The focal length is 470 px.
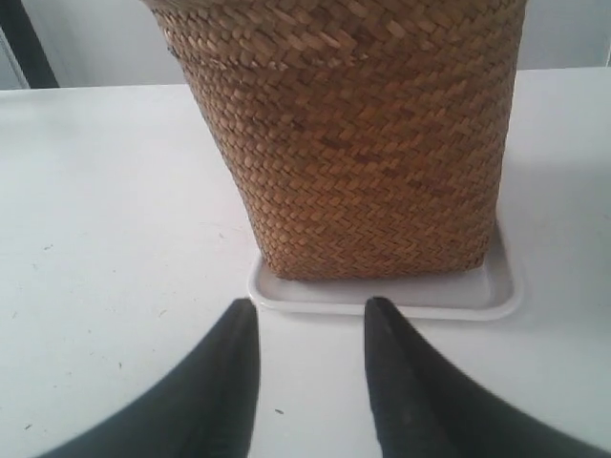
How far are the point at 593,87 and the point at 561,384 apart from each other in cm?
45.4

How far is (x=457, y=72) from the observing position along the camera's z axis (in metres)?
0.237

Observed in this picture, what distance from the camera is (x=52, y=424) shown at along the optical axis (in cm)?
28.8

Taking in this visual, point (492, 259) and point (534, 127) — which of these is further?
point (534, 127)

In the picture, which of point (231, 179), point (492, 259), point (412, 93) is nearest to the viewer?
point (412, 93)

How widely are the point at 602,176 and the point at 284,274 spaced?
0.300 m

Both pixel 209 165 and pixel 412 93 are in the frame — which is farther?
pixel 209 165

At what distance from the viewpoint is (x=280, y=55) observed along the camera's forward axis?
0.735ft

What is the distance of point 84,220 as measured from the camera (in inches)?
18.79

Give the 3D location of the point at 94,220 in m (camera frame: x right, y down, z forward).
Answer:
(-0.211, 0.012, 0.475)

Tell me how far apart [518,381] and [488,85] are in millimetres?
167

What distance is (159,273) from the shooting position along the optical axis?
393 mm

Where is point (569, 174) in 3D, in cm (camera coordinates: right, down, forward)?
(24.3, -3.2, 43.5)

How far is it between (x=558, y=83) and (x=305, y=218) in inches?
18.79

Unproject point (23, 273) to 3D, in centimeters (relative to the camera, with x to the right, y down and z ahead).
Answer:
(-24.8, 5.6, 41.9)

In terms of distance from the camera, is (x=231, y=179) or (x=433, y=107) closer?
(x=433, y=107)

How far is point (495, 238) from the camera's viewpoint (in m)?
0.377

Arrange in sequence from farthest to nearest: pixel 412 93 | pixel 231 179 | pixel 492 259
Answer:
pixel 231 179 > pixel 492 259 > pixel 412 93

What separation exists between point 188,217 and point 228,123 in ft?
0.695

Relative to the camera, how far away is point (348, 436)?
0.257m

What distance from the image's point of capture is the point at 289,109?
24.6cm

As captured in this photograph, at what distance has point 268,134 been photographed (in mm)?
259

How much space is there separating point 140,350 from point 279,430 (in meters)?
0.119
